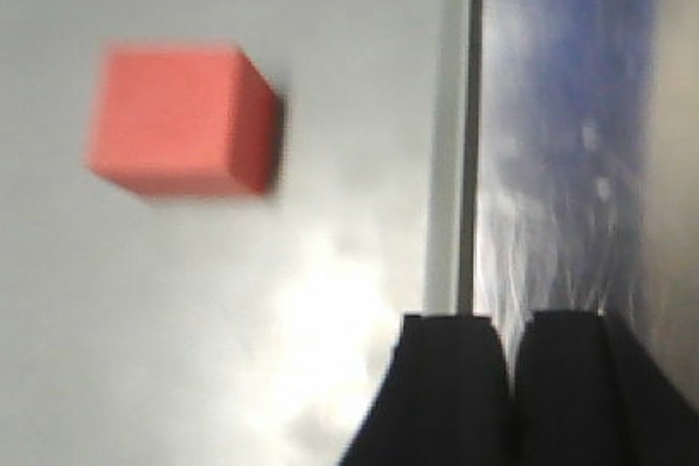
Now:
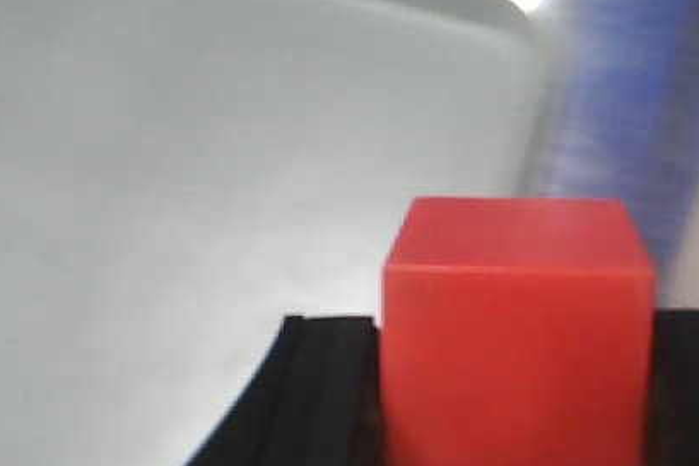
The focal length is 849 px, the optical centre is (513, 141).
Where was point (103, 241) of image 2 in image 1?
[48, 115]
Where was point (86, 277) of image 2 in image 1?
[41, 151]
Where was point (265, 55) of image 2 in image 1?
out of view
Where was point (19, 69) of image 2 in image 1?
out of view
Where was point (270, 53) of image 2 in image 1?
out of view
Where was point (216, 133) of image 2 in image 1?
out of view
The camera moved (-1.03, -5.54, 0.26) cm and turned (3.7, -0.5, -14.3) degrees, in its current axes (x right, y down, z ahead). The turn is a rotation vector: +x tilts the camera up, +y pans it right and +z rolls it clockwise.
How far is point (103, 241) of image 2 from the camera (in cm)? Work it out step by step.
In image 1: (48, 115)
Lens distortion: small
Corrected for the turn = (48, 115) rotated by (-3.7, 0.5, 14.3) degrees = (73, 57)
Shift in y = 57 - 241 = -184 px
Pixels from centre = 57 - 141 = -84 px
Depth = (focal length · move down - pixels from centre · move ahead) / shift = (849 · (-5.54) - (-84) · 0.26) / (-184) = (-4703.46 - (-21.84)) / (-184) = -4681.62 / (-184) = 25.4 cm
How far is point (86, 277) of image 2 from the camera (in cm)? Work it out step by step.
In image 1: (41, 151)
Lens distortion: small
Corrected for the turn = (41, 151) rotated by (-3.7, 0.5, 14.3) degrees = (57, 90)
Shift in y = 90 - 277 = -187 px
Pixels from centre = 90 - 141 = -51 px
Depth = (focal length · move down - pixels from centre · move ahead) / shift = (849 · (-5.54) - (-51) · 0.26) / (-187) = (-4703.46 - (-13.26)) / (-187) = -4690.2 / (-187) = 25.1 cm
